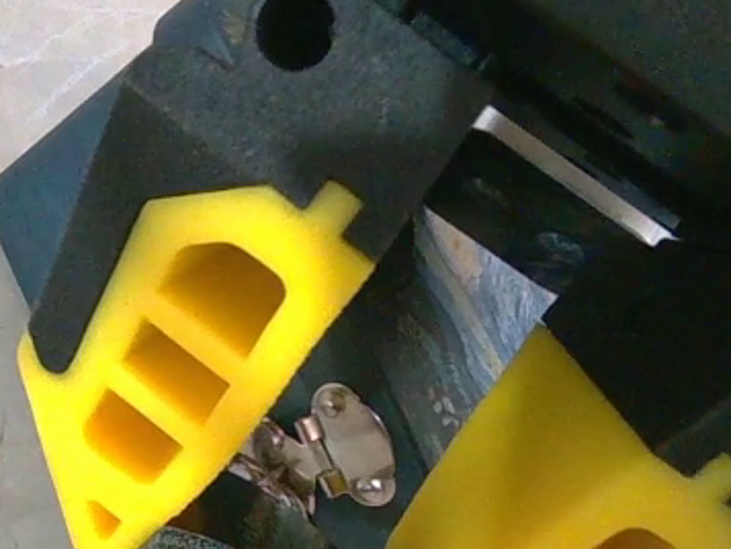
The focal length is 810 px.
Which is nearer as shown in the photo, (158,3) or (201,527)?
(201,527)

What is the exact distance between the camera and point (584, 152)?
0.087 metres

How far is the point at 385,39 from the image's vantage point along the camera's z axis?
0.062m

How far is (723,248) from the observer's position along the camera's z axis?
7.4cm

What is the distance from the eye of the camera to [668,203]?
0.267 feet

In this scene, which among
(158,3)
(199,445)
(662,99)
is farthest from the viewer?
(158,3)

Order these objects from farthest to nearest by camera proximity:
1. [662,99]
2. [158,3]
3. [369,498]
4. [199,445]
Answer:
[158,3] > [369,498] > [199,445] > [662,99]

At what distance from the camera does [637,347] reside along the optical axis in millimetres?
75

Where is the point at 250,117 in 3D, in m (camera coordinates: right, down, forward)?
(-0.009, -0.012, 0.063)

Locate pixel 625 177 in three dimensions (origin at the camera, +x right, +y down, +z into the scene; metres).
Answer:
(0.025, -0.009, 0.086)

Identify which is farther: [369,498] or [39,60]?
[39,60]

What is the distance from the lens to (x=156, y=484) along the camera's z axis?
0.266 ft

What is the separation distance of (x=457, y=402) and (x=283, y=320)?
95 mm

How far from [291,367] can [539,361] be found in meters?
0.029

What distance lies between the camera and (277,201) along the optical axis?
0.064m

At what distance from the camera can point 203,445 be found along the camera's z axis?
77 millimetres

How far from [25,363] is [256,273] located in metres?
0.029

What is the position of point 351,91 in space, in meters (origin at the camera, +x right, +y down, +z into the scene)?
(-0.001, -0.014, 0.062)

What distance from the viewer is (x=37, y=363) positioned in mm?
81

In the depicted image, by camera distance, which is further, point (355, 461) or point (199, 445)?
point (355, 461)

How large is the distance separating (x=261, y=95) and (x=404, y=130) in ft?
0.037

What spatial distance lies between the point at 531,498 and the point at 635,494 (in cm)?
1.2
